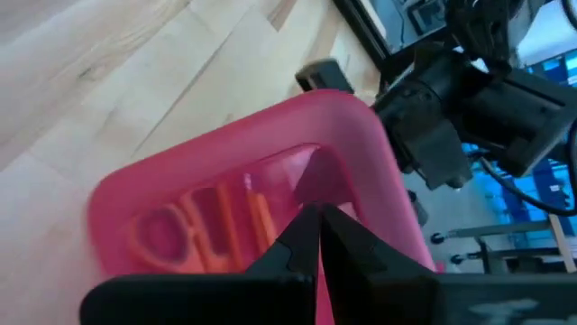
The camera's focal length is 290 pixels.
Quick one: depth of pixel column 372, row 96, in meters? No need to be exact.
0.55m
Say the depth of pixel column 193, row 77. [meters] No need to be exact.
0.26m
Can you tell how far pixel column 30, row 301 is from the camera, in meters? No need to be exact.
0.15m
